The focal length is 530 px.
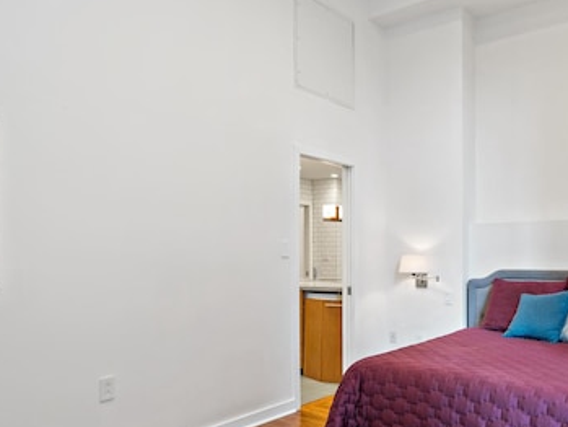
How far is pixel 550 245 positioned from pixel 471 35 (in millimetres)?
2032

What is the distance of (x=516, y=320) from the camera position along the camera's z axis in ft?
11.4

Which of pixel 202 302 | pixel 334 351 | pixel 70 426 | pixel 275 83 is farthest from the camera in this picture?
pixel 334 351

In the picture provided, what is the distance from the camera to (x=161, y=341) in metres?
3.22

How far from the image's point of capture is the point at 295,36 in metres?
4.25

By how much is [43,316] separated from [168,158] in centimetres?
112

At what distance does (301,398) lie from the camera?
4319 mm

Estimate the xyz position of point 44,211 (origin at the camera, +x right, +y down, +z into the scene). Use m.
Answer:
(-1.13, 0.00, 2.80)

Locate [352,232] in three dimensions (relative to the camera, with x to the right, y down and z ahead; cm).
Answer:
(61, 17, 466)

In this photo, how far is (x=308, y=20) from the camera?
4363 millimetres

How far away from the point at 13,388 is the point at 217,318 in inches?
48.2

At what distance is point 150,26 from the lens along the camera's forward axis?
131 inches

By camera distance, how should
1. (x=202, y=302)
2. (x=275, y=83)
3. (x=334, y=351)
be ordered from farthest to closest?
(x=334, y=351)
(x=275, y=83)
(x=202, y=302)

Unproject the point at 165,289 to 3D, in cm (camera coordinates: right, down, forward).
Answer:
(-68, 46, 326)

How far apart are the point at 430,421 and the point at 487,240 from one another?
240cm

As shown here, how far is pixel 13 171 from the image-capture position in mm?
2716

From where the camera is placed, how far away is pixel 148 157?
3.24m

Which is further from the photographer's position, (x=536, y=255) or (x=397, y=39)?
(x=397, y=39)

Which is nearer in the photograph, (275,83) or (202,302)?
(202,302)

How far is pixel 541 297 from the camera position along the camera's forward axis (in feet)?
11.4

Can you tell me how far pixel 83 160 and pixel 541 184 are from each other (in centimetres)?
344

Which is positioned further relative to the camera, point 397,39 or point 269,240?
point 397,39

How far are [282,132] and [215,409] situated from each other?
6.59 ft
